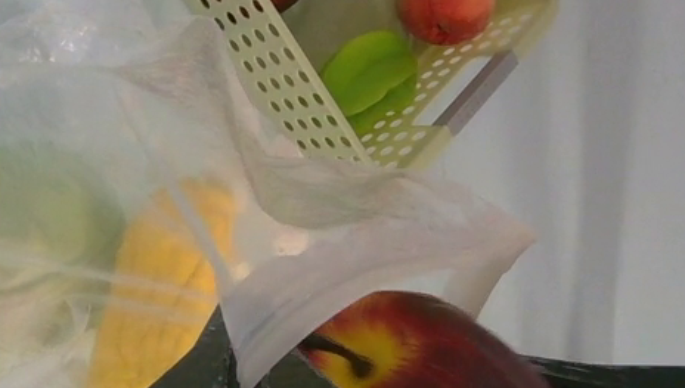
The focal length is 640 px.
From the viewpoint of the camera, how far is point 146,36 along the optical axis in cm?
35.5

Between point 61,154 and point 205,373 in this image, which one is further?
point 61,154

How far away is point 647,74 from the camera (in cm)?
70.9

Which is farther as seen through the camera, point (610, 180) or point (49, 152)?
point (610, 180)

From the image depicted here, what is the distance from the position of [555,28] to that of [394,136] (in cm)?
27.5

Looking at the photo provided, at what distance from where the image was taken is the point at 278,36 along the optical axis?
33.6 centimetres

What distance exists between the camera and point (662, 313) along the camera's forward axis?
0.74m

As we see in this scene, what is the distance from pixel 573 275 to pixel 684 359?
0.24m

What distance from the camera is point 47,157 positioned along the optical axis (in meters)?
0.30

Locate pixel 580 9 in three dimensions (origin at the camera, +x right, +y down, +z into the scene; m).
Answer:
(0.218, -0.171, 0.636)

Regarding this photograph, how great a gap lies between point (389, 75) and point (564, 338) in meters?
0.35

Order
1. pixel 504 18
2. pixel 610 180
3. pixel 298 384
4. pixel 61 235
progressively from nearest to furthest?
pixel 298 384
pixel 61 235
pixel 504 18
pixel 610 180

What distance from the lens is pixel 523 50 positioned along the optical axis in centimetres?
44.7

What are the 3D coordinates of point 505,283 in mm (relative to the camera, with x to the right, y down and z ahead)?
(139, 79, 572)

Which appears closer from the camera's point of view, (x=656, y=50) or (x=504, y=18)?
(x=504, y=18)

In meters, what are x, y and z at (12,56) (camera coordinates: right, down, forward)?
(-0.170, -0.071, 0.310)

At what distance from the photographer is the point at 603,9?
65.9cm

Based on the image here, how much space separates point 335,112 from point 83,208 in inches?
5.57

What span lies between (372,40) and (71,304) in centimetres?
24.6

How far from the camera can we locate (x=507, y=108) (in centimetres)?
57.0

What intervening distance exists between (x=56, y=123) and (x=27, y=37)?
0.160 feet

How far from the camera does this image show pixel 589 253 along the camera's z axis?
650 millimetres

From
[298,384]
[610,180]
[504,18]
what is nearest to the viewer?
[298,384]
